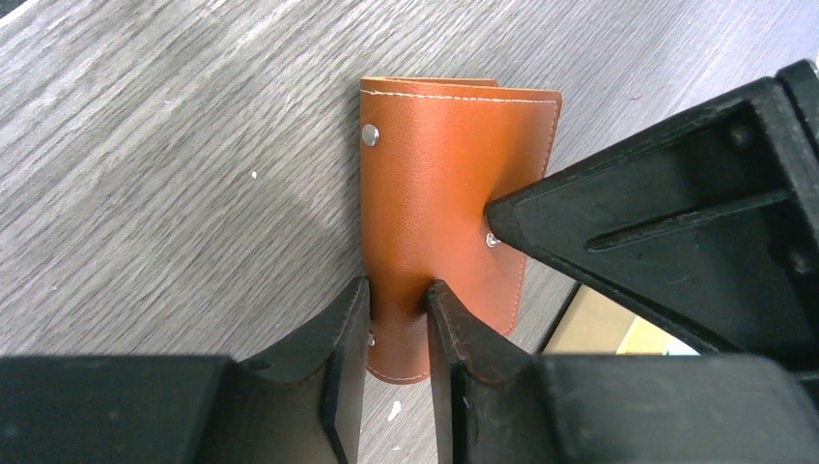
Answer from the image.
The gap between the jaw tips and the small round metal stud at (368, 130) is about 5.6 centimeters.
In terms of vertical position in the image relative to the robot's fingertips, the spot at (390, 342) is further down.
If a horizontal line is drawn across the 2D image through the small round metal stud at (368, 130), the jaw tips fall below it.
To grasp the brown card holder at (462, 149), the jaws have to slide right.
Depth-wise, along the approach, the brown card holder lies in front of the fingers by 2.0 centimeters.
